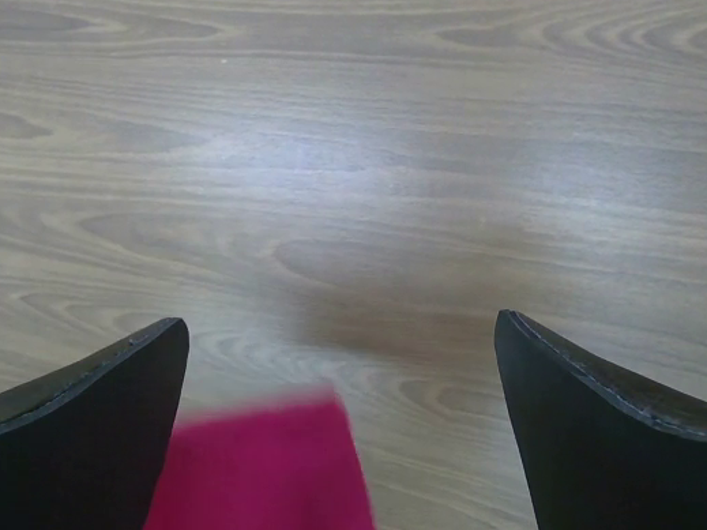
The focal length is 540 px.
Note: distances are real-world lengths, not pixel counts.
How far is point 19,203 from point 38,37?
126 mm

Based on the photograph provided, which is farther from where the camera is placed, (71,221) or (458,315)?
(71,221)

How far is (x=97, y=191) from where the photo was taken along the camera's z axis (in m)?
0.39

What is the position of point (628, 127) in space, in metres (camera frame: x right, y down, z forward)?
(0.147, -0.073, 0.283)

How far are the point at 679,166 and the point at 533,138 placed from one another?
0.08m

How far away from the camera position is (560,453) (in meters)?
0.10

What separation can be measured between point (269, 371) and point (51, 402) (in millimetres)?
273

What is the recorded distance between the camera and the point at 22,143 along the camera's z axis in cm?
40.9

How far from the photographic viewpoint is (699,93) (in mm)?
271

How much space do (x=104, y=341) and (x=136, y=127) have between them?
15.8 cm

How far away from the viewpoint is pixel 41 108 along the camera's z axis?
1.317 feet

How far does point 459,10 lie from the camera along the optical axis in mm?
305

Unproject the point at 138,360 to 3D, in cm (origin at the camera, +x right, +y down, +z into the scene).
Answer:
(-4.7, 2.1, 11.9)

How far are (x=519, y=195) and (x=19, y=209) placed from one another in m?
0.37

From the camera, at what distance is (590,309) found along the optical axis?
29.5cm

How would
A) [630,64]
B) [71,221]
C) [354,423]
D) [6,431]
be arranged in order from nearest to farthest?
[6,431]
[630,64]
[354,423]
[71,221]

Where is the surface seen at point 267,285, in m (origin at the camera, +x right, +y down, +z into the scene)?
(-0.056, 0.013, 0.354)

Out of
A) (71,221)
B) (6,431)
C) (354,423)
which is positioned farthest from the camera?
(71,221)

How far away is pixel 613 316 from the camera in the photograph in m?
0.29

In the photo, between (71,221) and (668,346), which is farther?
(71,221)

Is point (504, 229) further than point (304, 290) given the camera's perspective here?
No

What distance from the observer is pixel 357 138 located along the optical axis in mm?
329
